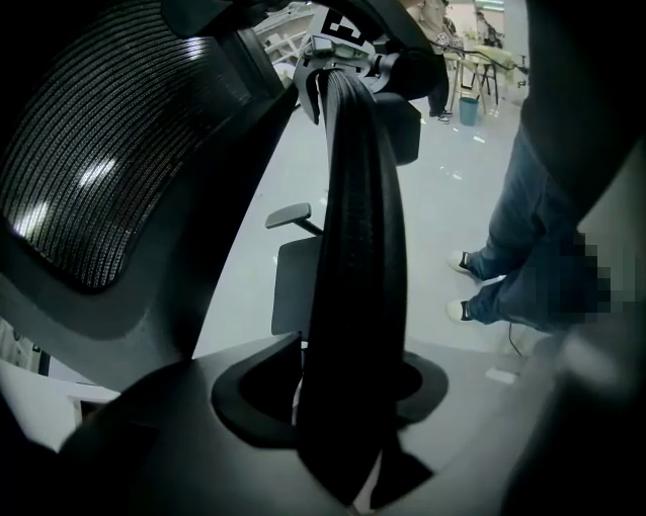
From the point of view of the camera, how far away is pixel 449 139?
109.8 cm

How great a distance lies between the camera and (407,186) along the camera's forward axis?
1.152 meters

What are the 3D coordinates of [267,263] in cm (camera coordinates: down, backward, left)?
(5.9, -155.9, 57.9)

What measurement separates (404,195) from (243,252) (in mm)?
1882

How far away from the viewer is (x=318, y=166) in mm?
1844

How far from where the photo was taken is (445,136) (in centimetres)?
112.9

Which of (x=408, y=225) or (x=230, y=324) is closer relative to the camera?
(x=408, y=225)

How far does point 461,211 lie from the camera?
884 millimetres

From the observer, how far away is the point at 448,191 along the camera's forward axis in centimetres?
97.2

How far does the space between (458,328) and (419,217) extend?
813 millimetres

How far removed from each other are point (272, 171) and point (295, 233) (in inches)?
60.74

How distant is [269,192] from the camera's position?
207.3cm

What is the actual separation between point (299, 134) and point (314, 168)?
153.8 cm

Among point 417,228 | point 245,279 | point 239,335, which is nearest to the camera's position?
point 417,228

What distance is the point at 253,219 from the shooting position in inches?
78.61

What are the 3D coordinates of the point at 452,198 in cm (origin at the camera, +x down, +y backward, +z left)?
(-46.6, -94.2, -101.1)

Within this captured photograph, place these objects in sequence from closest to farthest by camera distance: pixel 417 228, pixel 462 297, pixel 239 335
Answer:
1. pixel 462 297
2. pixel 417 228
3. pixel 239 335

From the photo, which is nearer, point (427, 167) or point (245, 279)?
point (427, 167)

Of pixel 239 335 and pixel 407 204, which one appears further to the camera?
pixel 239 335

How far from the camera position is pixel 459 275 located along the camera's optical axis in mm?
783

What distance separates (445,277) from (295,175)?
2089mm

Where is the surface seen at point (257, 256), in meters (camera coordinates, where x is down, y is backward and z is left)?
(-0.017, -1.673, 0.744)

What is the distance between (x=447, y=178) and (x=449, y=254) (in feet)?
2.332
